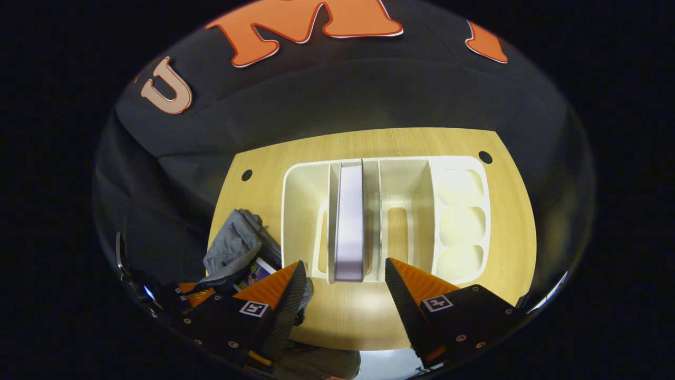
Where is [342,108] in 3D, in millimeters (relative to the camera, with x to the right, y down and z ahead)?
(10, -266, 404)

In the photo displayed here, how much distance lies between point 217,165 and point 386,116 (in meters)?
0.709

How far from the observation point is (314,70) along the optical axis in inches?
10.62

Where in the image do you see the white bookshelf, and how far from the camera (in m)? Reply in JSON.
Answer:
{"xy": [412, 184], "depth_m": 0.313}

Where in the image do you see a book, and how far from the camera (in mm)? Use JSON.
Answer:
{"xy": [350, 221], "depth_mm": 181}

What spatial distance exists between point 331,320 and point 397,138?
61.8 centimetres

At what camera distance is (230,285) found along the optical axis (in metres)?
0.349

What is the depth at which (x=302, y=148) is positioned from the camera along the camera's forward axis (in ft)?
1.864

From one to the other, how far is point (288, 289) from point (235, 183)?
63.8 centimetres

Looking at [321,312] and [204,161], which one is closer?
[321,312]

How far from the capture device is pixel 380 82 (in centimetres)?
30.1

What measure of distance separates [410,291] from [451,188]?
0.700ft

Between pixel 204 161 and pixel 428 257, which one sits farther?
pixel 204 161

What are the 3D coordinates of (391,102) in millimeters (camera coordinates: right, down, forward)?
(138, -274, 363)

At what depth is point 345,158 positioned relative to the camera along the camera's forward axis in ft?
1.652

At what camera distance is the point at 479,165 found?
21.2 cm

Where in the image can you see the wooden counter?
(507, 221)

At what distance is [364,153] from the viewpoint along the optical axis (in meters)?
0.494

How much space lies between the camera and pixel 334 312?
0.310 m

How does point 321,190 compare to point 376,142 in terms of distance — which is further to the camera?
point 376,142
